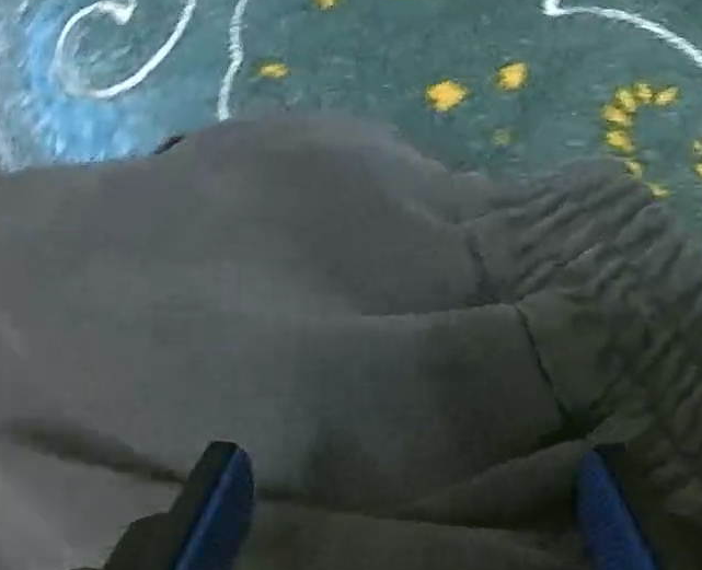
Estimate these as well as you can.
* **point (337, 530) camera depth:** 5.7 in.
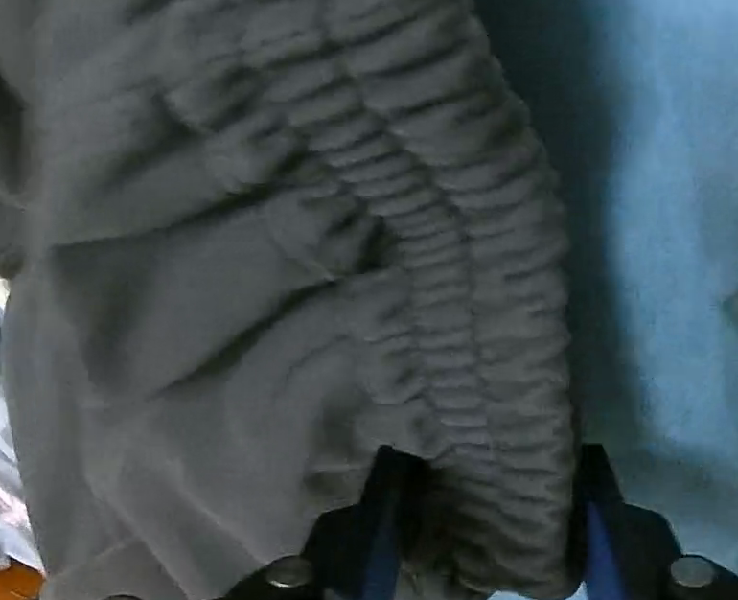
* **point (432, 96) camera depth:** 3.3 in.
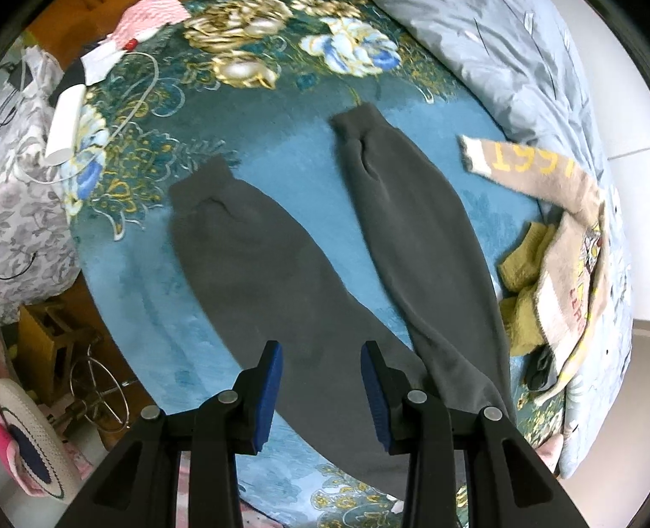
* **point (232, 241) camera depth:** 12.0 in.
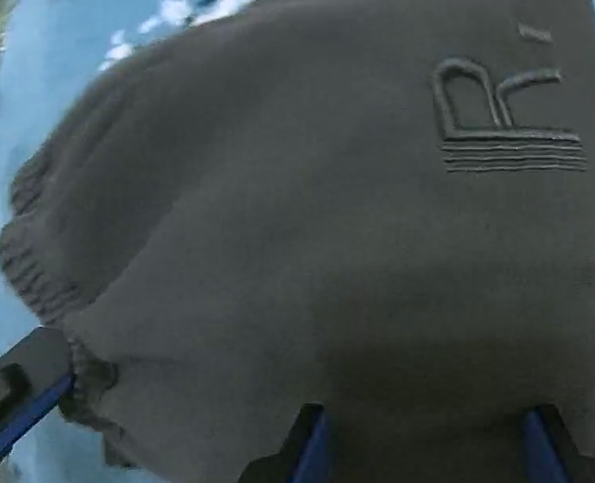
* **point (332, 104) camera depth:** 6.2 in.
